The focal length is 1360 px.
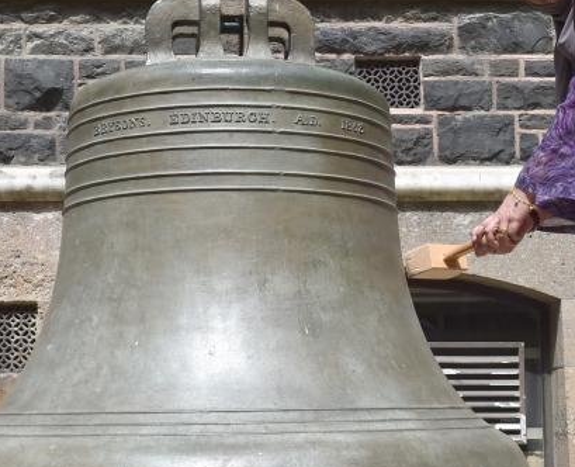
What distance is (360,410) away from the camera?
2.69 m

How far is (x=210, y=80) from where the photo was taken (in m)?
2.88

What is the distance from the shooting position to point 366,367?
2798mm

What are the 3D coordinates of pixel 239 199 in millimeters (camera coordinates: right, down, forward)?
(-100, -72, 2852)

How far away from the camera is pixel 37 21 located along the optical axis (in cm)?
600

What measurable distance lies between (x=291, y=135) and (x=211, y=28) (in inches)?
12.0

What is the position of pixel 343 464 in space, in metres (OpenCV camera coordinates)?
(0.11, 0.43, 2.55)

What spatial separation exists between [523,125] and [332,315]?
10.9 ft

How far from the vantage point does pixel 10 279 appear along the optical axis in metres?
5.78

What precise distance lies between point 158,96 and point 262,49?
10.2 inches

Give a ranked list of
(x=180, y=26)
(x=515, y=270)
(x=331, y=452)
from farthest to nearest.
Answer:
1. (x=515, y=270)
2. (x=180, y=26)
3. (x=331, y=452)

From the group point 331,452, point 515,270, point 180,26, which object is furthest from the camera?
point 515,270

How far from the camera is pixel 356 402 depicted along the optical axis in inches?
107

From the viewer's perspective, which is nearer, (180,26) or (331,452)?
(331,452)

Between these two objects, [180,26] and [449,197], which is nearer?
[180,26]

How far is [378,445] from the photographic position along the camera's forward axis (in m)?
2.61

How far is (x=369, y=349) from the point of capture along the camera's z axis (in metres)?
2.84

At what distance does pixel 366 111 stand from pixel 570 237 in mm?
2931

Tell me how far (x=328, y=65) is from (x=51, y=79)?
1215 mm

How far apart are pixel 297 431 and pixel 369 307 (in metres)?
0.43

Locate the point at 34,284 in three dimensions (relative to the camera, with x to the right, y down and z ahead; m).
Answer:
(-1.07, 0.22, 5.78)

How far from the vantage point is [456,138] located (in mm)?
5933

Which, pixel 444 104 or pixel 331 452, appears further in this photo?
pixel 444 104
